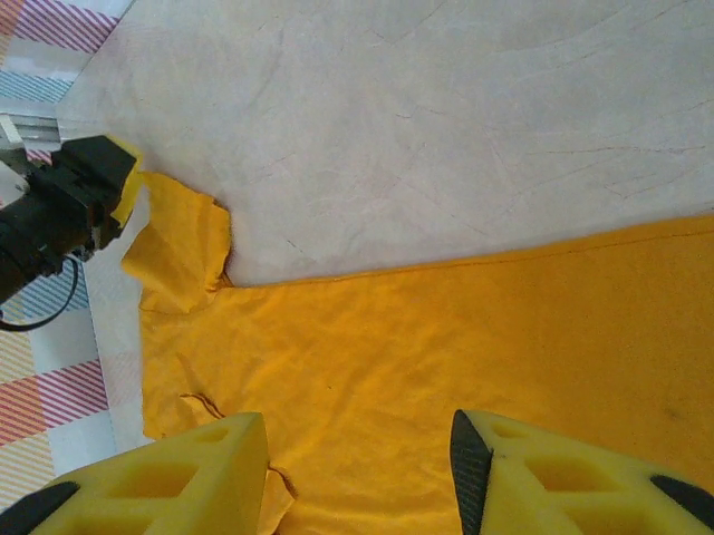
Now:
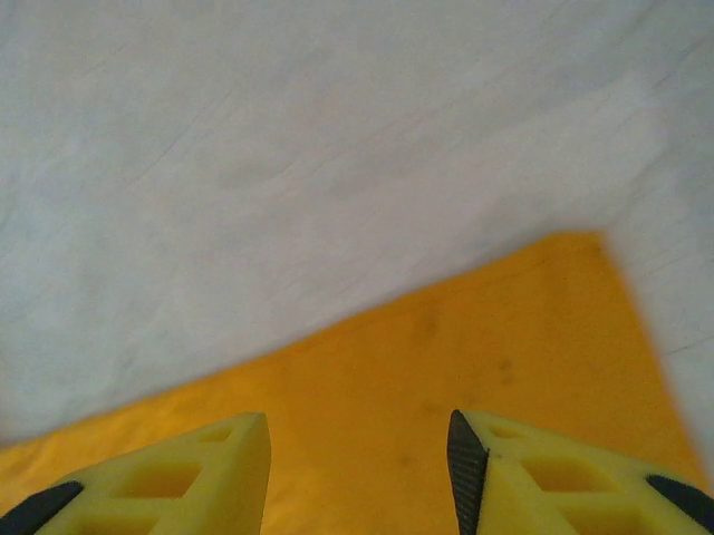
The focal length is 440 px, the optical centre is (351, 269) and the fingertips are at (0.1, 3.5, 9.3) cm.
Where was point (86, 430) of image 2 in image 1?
[309, 289]
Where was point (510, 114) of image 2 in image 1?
out of view
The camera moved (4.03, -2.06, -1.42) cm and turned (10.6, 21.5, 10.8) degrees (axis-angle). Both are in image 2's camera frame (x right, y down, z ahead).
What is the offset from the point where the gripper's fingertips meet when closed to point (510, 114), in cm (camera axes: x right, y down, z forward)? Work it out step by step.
Same point in image 1: out of view, so can't triangulate
Depth ≈ 17.5 cm
Right of the camera = (x - centre x) · depth / focal length = (510 - 351) · 17.5 / 440 = 6.3 cm
Down from the camera = (y - centre y) · depth / focal length = (114 - 269) · 17.5 / 440 = -6.2 cm
From the fingertips = (right, down, depth) - fingertips = (6.3, -6.2, 17.5) - (0.1, 3.5, 9.3) = (6.2, -9.7, 8.2) cm
Between the fingers? no
